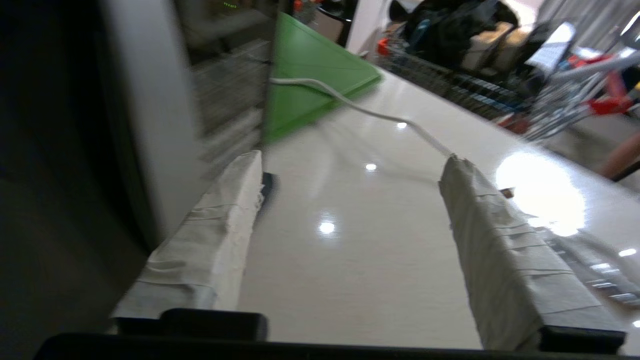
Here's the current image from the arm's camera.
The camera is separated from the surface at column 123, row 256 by 198 millimetres.
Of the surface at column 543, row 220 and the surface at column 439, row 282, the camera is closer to the surface at column 439, row 282.
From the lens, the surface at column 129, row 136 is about 139 millimetres away.
